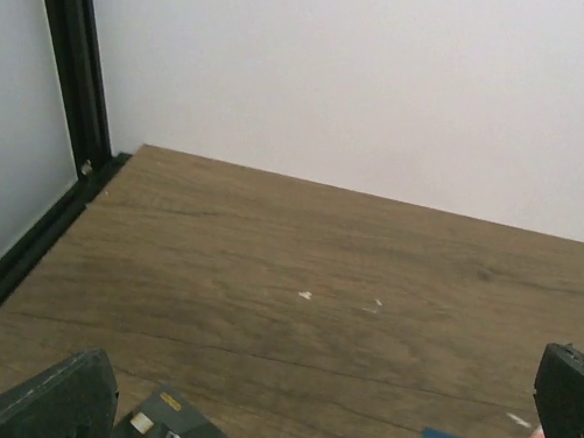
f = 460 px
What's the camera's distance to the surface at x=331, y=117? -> 457 mm
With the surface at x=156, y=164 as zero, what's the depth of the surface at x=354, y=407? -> -180 mm
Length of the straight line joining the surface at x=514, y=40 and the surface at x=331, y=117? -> 179 mm
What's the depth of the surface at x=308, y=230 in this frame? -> 445 mm
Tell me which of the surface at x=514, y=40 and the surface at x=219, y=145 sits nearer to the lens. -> The surface at x=514, y=40
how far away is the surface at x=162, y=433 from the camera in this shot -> 286 mm
